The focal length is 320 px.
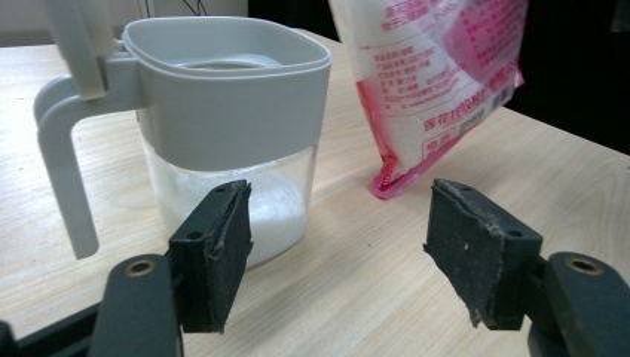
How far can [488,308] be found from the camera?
0.072m

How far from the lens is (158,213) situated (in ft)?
0.616

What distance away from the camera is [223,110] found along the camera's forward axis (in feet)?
0.353

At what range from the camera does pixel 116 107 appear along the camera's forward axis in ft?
0.355

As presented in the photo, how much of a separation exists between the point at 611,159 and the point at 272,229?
0.383 meters

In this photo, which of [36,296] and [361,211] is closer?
[36,296]

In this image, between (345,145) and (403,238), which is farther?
(345,145)

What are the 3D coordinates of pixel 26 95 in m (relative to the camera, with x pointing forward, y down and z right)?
(0.279, -0.071, -0.251)

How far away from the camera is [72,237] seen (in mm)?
125

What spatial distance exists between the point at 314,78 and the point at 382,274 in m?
0.111

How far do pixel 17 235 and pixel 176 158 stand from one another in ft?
0.384

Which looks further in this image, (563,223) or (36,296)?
(563,223)

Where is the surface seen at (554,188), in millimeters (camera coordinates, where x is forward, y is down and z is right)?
(273, 9, 207)

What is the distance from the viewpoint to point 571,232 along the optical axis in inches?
8.92

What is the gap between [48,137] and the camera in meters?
0.103

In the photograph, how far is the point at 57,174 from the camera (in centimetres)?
11.1
